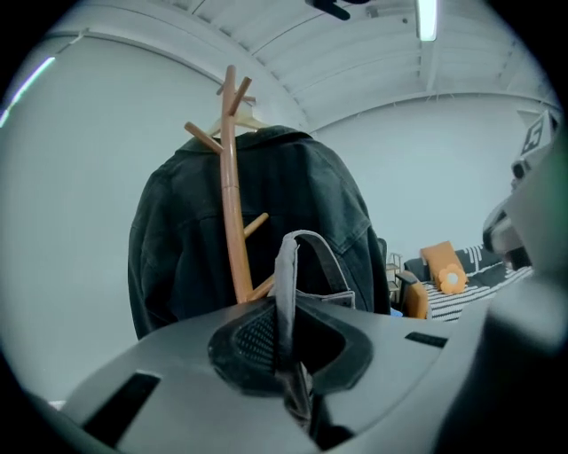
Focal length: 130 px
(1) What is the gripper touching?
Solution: Apparently a grey fabric strap or loop.
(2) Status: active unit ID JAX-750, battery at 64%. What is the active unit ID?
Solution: The active unit ID is JAX-750.
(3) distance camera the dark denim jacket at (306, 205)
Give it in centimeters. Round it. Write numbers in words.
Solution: Twenty-four centimetres.
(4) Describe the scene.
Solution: A dark jacket hangs on a wooden coat stand in a room with pale walls and a white ceiling. Grey robot parts fill the foreground, with a grey fabric loop standing up in the middle. On the right, there are striped fabric and an orange item with a flower-like shape on it.
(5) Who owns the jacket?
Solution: I can't tell who owns the jacket from the photo.
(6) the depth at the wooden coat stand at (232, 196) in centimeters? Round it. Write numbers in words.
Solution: Twenty-two centimetres.
